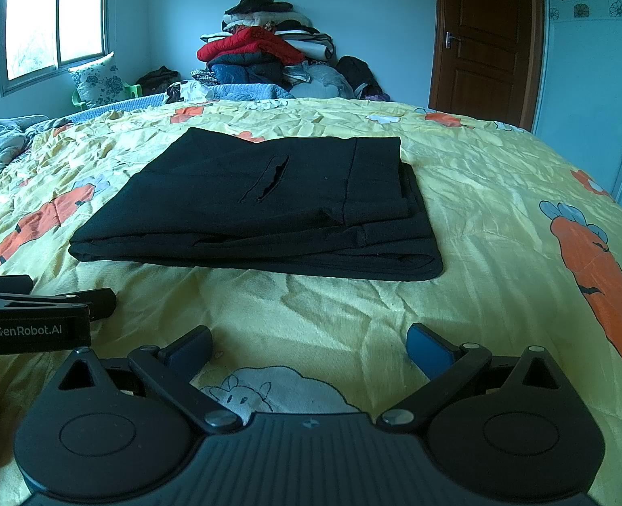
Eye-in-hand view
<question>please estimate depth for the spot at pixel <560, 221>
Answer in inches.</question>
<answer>Around 9.2 inches.</answer>
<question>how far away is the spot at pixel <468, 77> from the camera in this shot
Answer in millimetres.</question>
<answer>Around 1735 millimetres.</answer>
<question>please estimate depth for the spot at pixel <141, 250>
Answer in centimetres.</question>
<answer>Around 18.1 centimetres.</answer>
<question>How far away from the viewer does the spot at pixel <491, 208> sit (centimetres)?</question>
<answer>Around 24.8 centimetres.</answer>
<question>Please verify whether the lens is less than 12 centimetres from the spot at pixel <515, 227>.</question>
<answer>Nope.</answer>
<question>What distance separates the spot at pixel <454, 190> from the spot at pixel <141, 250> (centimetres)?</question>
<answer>Around 27.9 centimetres.</answer>
